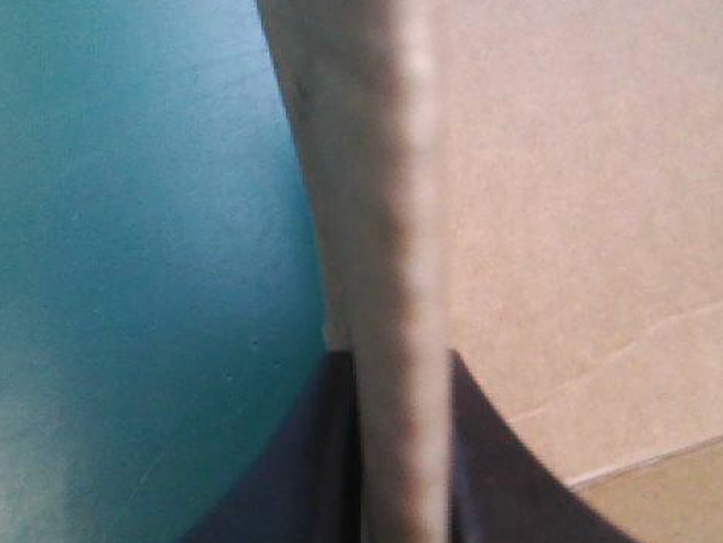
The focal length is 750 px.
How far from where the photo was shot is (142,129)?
0.278m

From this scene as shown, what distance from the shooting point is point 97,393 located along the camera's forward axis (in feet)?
0.907

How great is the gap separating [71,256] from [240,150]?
7.1 centimetres

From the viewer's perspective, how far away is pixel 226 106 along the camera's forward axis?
0.281 m

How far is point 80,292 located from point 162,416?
0.053 meters

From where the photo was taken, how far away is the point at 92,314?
0.909 ft

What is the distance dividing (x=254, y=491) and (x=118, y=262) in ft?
0.699

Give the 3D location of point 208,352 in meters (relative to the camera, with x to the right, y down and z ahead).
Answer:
(-0.055, 0.029, 0.280)

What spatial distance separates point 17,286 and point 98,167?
0.050m

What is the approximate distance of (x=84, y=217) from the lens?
277 mm

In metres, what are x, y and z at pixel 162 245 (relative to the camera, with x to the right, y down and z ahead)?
(-0.072, -0.010, 0.279)

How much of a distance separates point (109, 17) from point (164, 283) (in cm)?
10.1

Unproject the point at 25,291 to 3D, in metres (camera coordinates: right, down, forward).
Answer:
(-0.119, 0.007, 0.276)

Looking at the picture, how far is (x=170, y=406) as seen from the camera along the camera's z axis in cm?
27.9

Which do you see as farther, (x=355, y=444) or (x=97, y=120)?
(x=97, y=120)

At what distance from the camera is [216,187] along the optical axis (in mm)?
280

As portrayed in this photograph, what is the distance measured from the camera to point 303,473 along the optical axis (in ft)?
0.275

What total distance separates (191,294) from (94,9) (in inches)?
4.38

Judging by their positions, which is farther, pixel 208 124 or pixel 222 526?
pixel 208 124

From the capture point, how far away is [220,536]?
73 millimetres

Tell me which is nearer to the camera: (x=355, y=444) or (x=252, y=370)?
(x=355, y=444)
